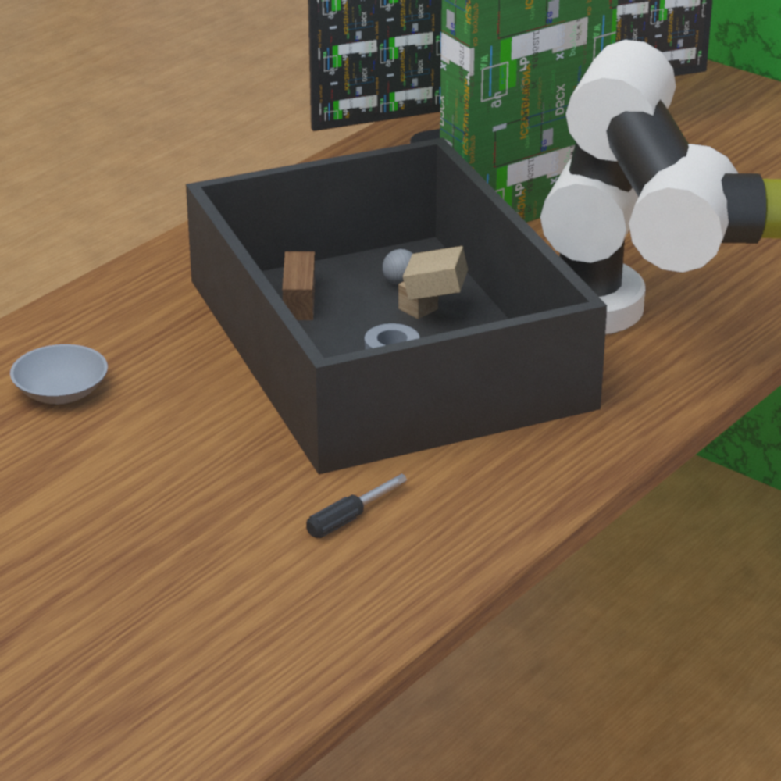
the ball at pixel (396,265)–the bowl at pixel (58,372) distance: 0.39 meters
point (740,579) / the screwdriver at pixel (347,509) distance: 1.10 meters
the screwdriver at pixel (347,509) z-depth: 1.89 meters
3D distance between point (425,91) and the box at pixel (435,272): 0.38 meters
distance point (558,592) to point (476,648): 0.17 meters
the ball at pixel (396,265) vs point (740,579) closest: the ball at pixel (396,265)
